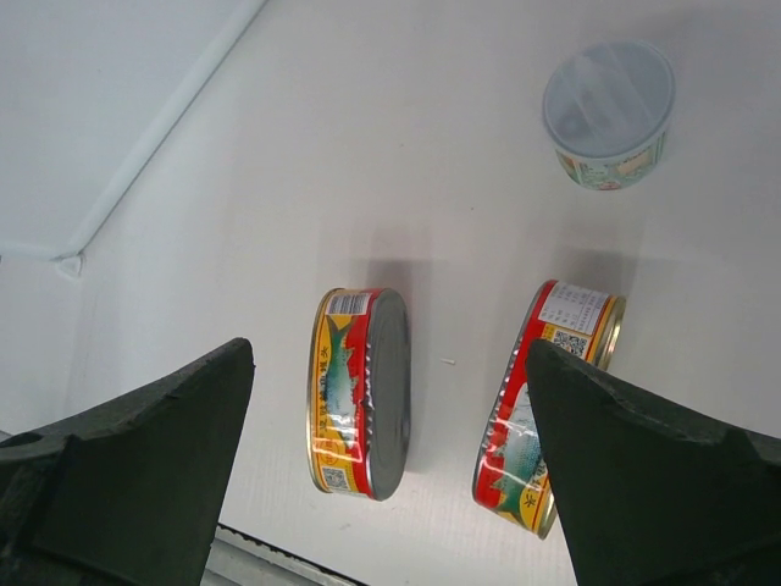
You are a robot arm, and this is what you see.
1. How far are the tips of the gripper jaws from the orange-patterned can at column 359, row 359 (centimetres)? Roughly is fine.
16 centimetres
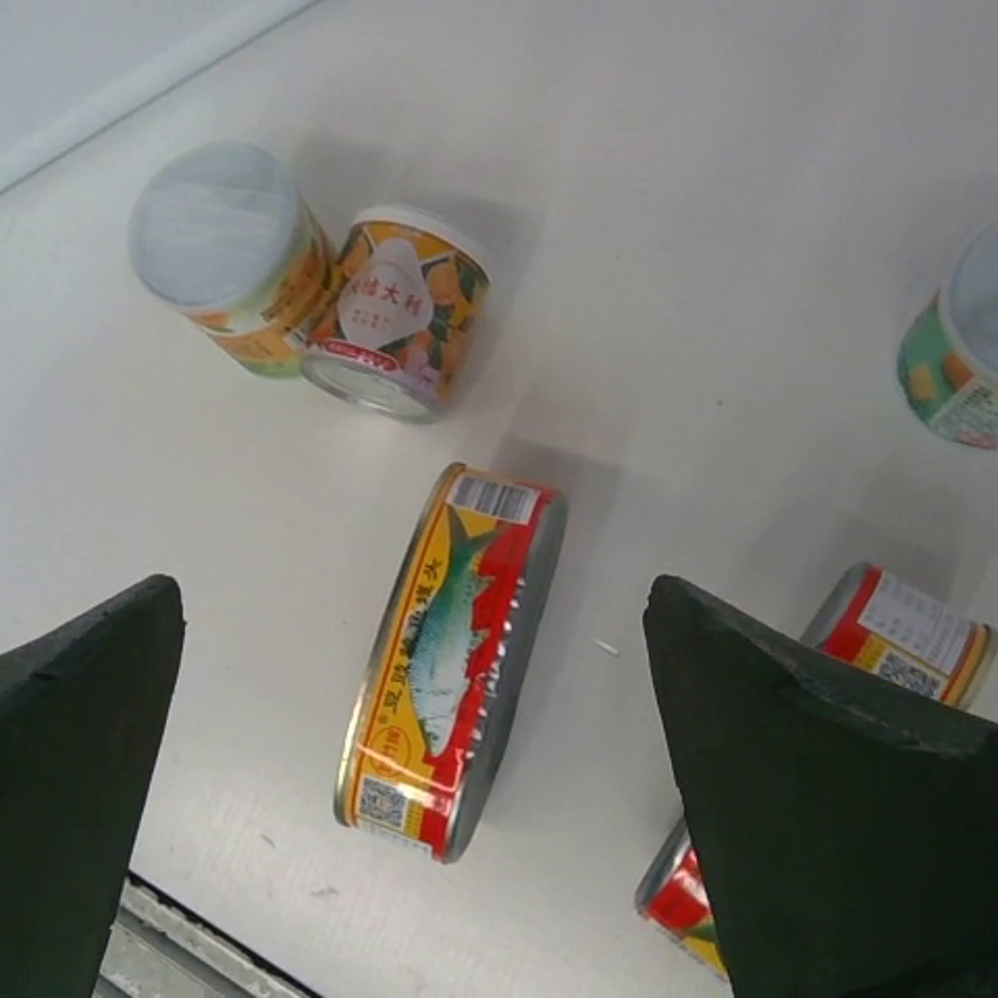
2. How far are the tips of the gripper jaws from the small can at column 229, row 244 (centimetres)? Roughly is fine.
23 centimetres
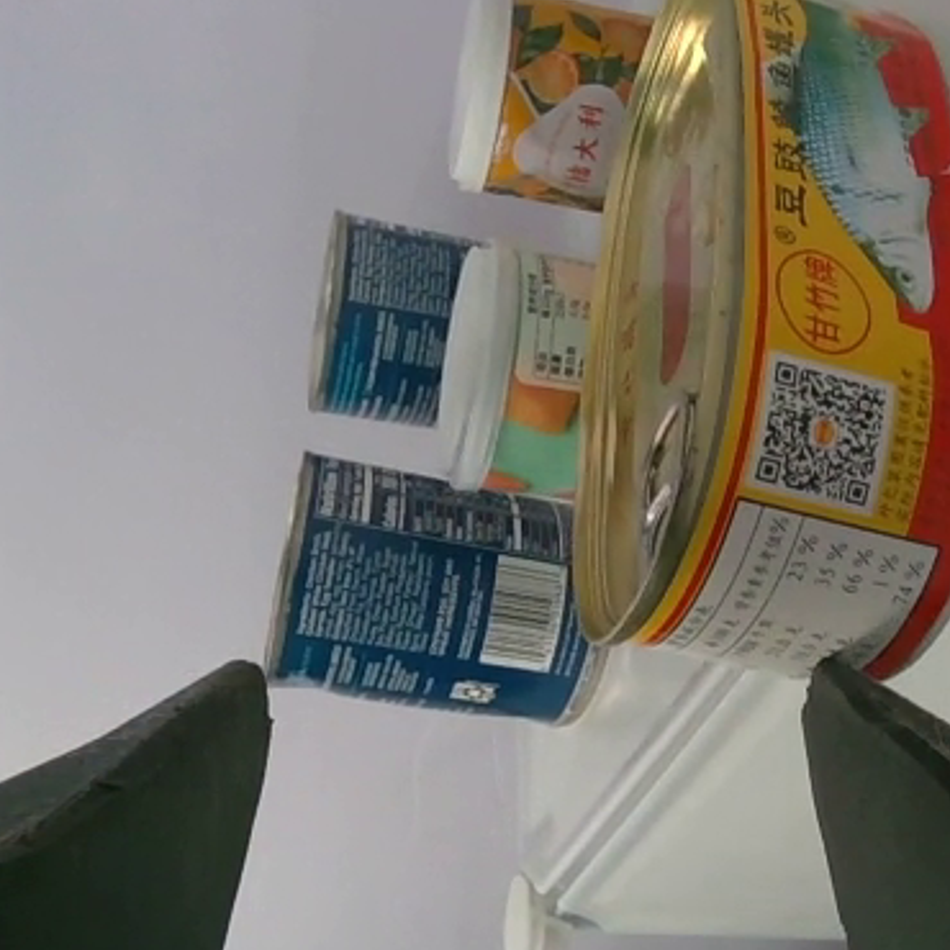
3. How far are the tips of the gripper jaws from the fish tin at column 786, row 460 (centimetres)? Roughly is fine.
5 centimetres
